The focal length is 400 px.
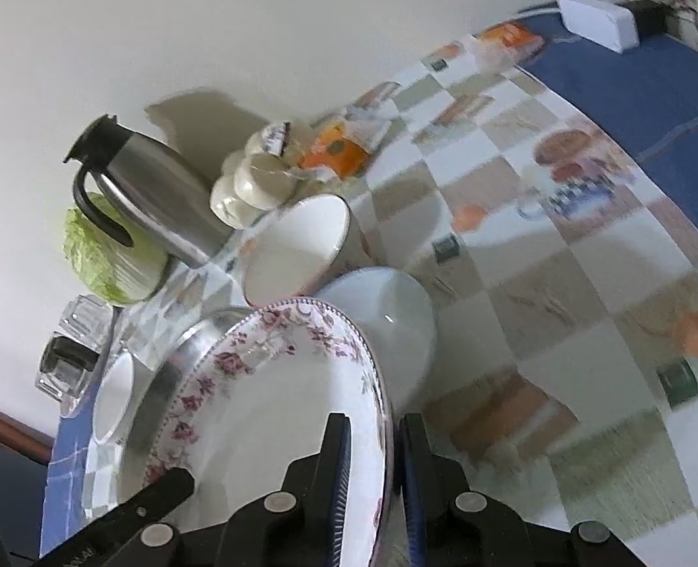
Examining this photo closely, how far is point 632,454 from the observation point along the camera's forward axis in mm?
152

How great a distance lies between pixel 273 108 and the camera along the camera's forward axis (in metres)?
0.578

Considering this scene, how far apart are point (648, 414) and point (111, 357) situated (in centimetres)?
77.9

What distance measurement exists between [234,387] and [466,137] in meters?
0.313

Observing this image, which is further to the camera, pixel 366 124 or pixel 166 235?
pixel 166 235

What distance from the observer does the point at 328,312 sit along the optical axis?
17.1 cm

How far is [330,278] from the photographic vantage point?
11.25 inches

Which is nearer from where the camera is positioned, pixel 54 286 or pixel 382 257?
pixel 382 257

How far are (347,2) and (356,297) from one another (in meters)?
0.454

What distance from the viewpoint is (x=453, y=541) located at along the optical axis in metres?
0.066

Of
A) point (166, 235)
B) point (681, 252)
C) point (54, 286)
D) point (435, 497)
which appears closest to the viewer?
point (435, 497)

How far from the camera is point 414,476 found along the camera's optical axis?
0.084 meters

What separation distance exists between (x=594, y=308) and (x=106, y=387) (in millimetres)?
539

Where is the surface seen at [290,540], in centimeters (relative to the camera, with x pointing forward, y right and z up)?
(6.8, -1.2, -5.1)

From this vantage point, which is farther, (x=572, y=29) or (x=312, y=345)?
(x=572, y=29)

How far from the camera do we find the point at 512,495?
0.590 feet

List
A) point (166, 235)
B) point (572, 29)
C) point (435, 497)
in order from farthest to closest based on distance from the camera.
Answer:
point (166, 235) > point (572, 29) > point (435, 497)

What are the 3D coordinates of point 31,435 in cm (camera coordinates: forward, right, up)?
(123.5, -138.2, -60.5)

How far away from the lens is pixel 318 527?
70 millimetres

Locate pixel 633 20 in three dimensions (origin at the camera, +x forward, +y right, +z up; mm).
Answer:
(277, 292, 290)

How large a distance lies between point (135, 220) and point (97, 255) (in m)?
0.103

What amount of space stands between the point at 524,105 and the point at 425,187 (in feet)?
0.446

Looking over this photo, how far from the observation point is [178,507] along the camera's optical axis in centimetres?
19.0
